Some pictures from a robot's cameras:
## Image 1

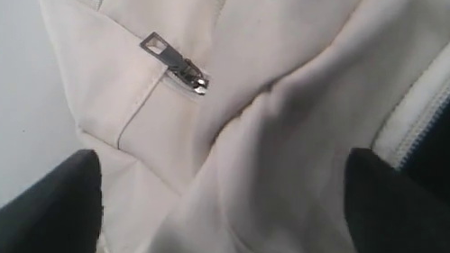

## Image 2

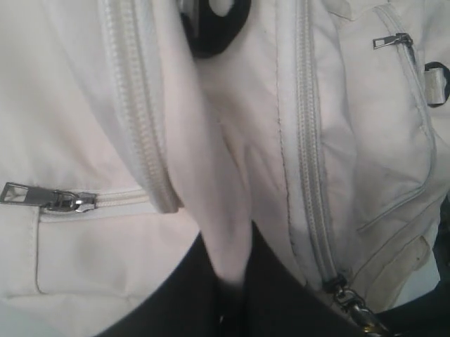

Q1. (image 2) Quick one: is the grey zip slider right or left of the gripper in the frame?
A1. right

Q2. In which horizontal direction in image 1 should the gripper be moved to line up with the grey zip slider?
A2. left

